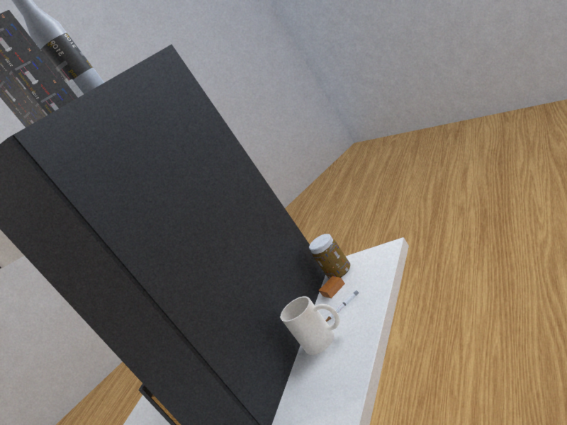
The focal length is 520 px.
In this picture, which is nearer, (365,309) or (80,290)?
(80,290)

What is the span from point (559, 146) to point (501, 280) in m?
0.97

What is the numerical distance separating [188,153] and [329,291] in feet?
1.47

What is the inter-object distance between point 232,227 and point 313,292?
0.952 feet

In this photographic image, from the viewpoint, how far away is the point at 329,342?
1046 mm

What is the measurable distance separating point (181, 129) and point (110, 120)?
6.97 inches

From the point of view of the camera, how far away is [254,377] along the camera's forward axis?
95.5cm

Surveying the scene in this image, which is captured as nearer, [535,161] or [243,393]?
[243,393]

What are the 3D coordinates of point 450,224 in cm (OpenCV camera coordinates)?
(82.0, 6.1, 255.3)

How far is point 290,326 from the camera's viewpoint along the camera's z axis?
3.381 feet

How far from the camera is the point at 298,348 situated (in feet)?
3.60

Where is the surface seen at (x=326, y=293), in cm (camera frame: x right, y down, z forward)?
(9.8, 18.6, 119.4)

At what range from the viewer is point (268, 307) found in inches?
41.90

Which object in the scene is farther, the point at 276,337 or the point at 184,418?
the point at 276,337

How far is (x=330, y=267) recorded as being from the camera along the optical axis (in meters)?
1.23

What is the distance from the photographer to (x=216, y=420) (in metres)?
0.94

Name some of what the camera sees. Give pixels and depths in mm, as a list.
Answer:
- pen (343,304): 1128 mm
- mug (310,324): 1024 mm
- block (332,287): 1193 mm
- jar (329,256): 1220 mm

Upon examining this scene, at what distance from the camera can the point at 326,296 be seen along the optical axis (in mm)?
1206
